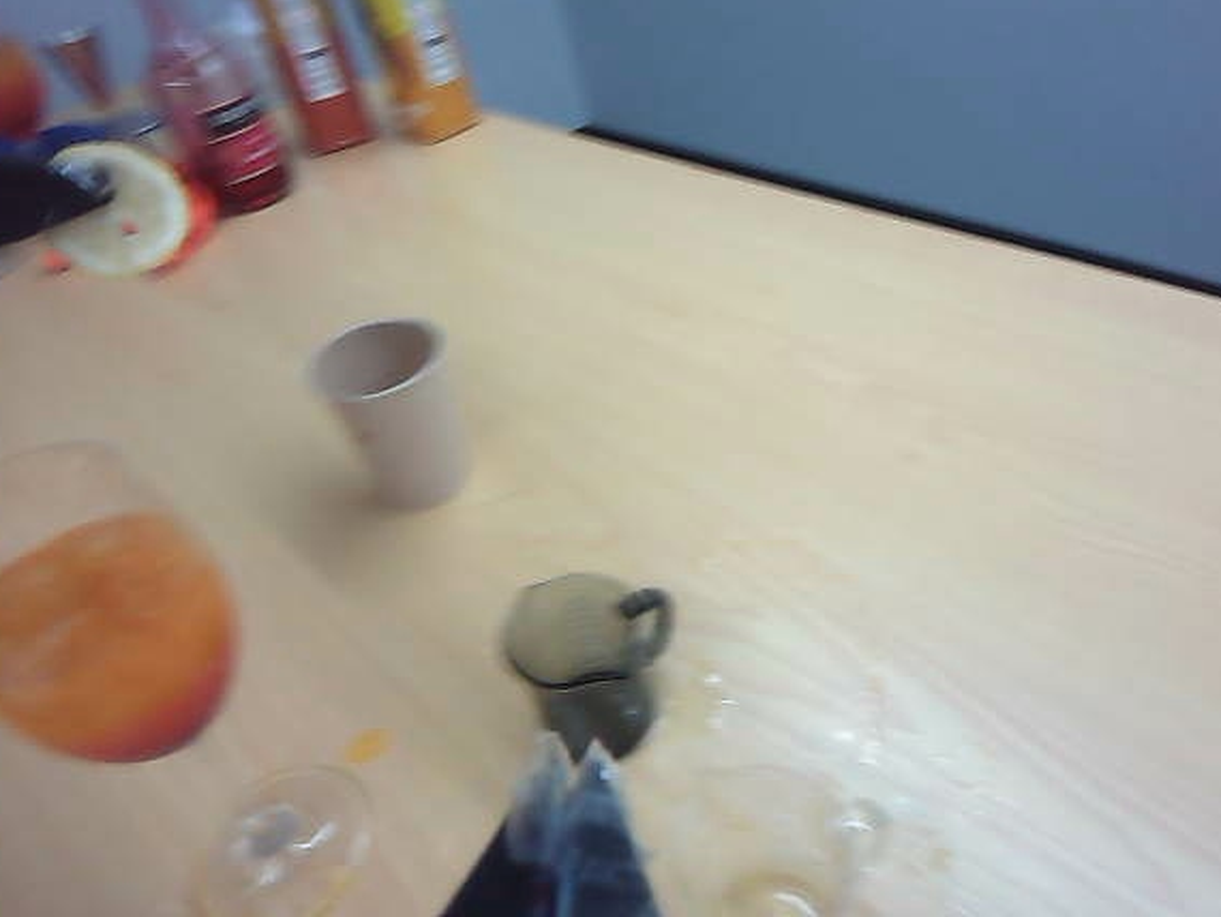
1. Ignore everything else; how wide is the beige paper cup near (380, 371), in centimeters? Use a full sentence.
Side to side, the width of the beige paper cup near (380, 371) is about 5.8 centimeters.
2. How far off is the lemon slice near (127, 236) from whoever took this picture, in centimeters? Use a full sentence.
The lemon slice near (127, 236) is at a depth of 34.5 centimeters.
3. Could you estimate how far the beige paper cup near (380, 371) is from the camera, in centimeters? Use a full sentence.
Seen from the camera, the beige paper cup near (380, 371) lies at a depth of 56.1 centimeters.
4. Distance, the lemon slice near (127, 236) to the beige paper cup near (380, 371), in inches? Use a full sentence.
Going straight from the lemon slice near (127, 236) to the beige paper cup near (380, 371) covers 8.7 inches.
